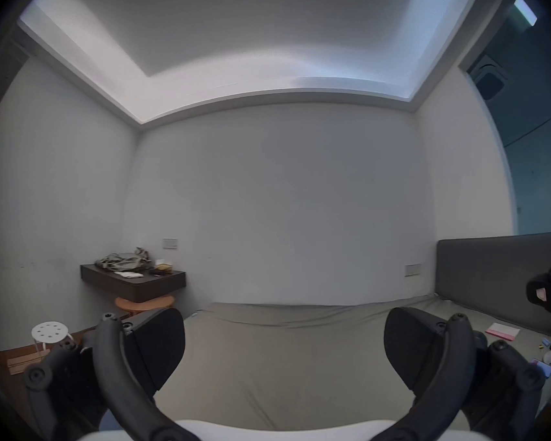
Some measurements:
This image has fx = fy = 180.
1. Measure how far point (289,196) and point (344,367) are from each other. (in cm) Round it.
roughly 122 centimetres
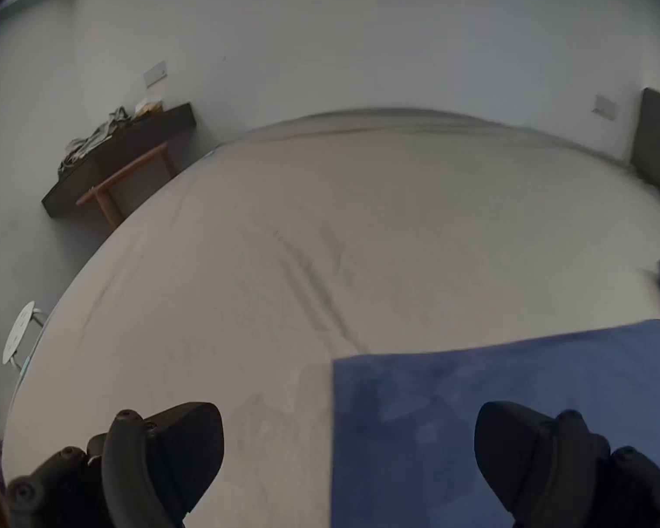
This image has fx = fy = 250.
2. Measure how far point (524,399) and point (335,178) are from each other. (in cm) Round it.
roughly 40 centimetres
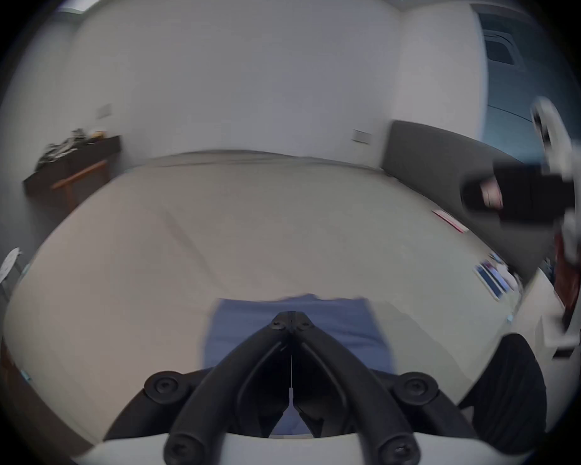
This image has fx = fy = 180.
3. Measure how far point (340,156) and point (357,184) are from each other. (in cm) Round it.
roughly 62 centimetres
